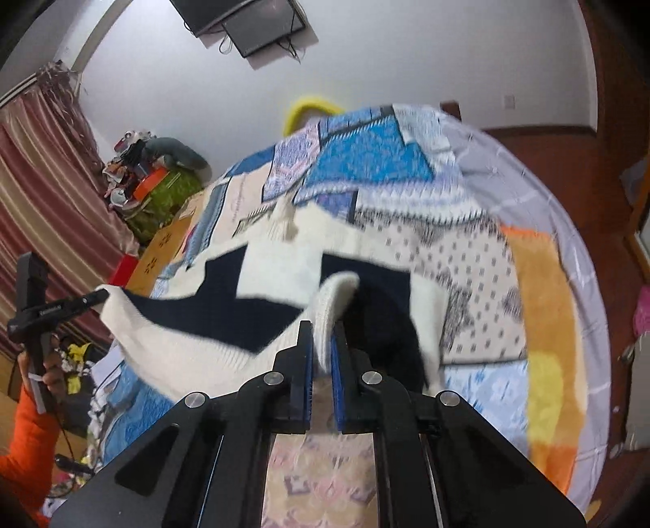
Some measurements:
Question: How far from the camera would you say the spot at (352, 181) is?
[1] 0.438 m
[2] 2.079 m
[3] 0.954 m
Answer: [1]

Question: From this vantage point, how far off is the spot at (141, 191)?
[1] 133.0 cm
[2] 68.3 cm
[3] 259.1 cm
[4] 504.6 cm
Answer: [1]

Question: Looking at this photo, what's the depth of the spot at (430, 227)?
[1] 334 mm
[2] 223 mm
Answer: [1]

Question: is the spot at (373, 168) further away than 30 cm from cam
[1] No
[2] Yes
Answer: [2]

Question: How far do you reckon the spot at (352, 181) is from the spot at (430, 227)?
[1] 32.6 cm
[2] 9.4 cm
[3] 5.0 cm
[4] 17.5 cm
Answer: [4]

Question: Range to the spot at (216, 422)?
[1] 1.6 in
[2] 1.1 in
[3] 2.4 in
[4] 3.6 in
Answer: [3]

